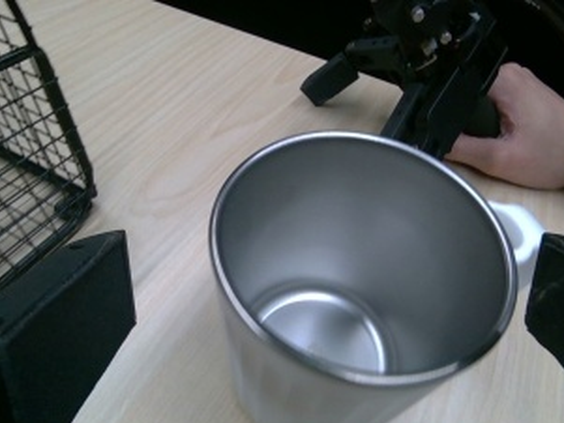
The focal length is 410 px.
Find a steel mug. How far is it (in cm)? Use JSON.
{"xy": [362, 291], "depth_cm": 18.6}
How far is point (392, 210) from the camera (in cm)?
15.7
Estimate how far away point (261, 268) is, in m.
0.172
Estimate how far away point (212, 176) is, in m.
0.264
